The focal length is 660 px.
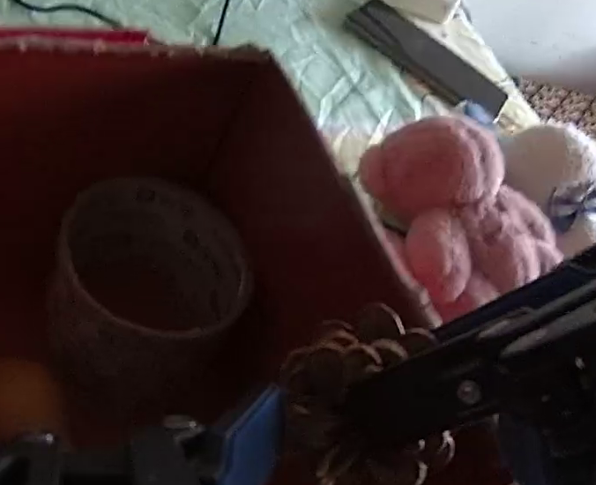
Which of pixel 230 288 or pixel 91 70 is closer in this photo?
pixel 91 70

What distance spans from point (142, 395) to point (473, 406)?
180mm

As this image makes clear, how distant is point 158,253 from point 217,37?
0.740 ft

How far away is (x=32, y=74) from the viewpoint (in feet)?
0.693

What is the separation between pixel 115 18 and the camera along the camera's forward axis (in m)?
0.444

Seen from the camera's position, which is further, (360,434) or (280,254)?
(280,254)

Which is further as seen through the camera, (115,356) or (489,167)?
(489,167)

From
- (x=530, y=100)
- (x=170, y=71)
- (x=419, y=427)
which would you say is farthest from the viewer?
(x=530, y=100)

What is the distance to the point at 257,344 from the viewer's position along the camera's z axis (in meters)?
0.281

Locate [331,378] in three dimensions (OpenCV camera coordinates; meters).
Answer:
(0.007, 0.029, 0.139)

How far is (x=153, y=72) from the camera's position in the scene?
0.237 m

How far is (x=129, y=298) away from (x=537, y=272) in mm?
195

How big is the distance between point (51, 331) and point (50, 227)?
0.048 meters

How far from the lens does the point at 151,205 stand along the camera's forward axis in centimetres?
29.1

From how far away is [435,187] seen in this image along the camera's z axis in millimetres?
300

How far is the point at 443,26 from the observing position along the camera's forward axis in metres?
0.663

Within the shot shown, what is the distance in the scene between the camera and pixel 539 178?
1.175ft

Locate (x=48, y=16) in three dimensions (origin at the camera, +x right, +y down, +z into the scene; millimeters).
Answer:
(-177, -153, 415)

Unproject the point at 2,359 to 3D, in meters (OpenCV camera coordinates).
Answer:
(-0.114, 0.044, 0.231)

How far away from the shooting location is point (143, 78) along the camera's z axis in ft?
0.777

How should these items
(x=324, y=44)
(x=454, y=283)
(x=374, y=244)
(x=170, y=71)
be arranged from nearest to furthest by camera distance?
(x=374, y=244) → (x=170, y=71) → (x=454, y=283) → (x=324, y=44)

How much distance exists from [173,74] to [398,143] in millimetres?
120

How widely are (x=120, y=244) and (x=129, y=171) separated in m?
0.045
